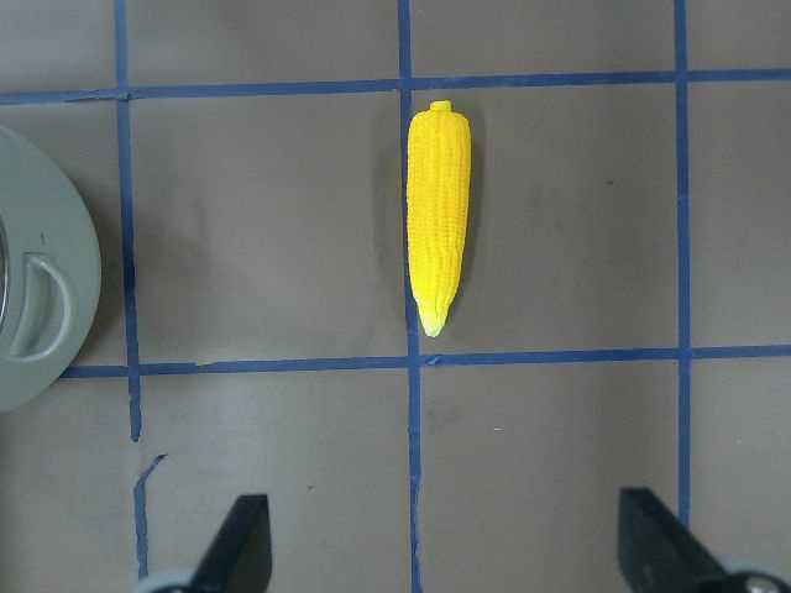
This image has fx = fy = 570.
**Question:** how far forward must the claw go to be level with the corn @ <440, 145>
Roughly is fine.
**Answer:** 30 centimetres ahead.

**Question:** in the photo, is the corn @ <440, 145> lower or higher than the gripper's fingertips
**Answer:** In the photo, the corn @ <440, 145> appears higher than the gripper's fingertips.

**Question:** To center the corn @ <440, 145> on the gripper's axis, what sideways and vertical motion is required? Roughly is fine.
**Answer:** It's 2 centimetres right and 15 centimetres up in the gripper's frame.

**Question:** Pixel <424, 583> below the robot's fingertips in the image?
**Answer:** Yes.

